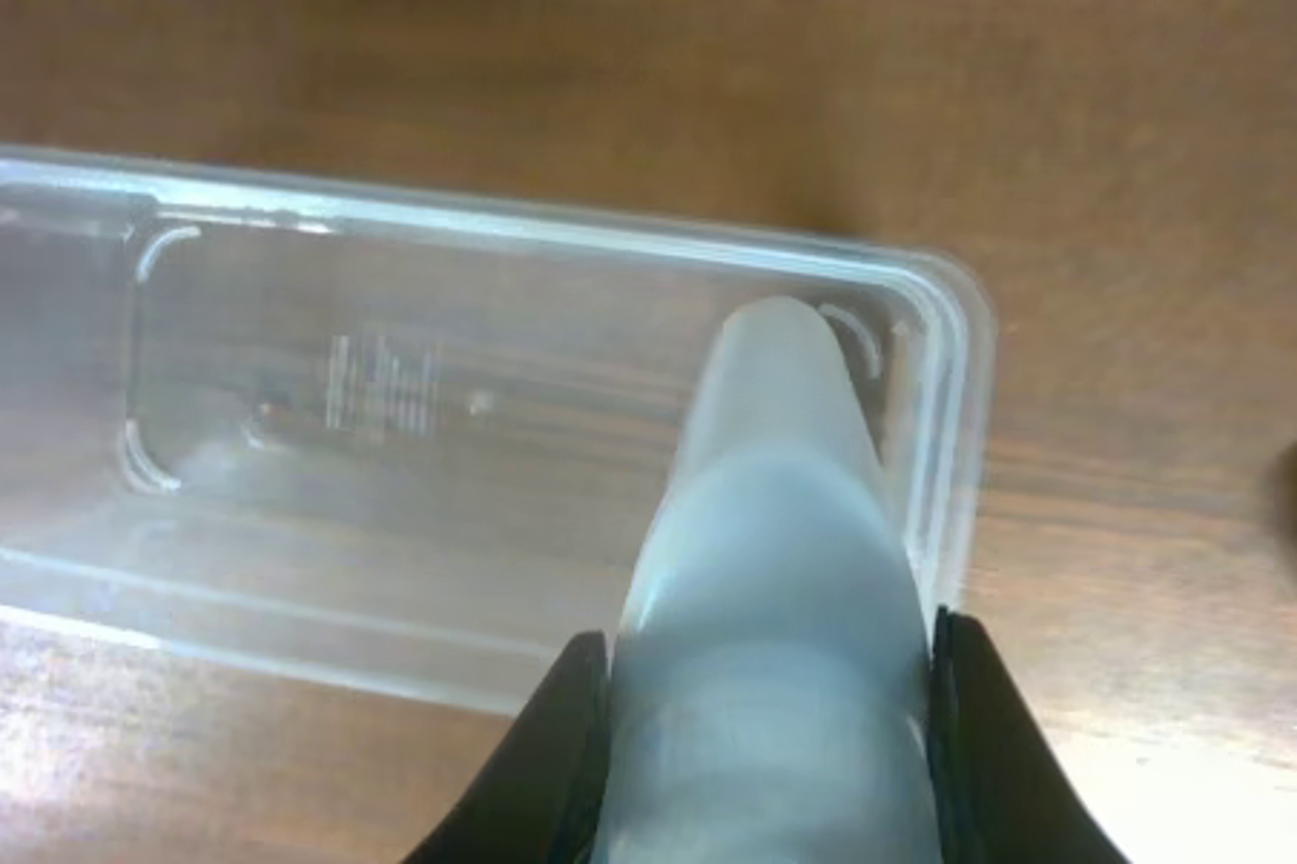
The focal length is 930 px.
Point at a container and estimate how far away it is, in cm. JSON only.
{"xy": [279, 443], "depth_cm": 35.5}
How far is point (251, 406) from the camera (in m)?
0.356
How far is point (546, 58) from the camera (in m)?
0.338
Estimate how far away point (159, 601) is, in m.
0.365
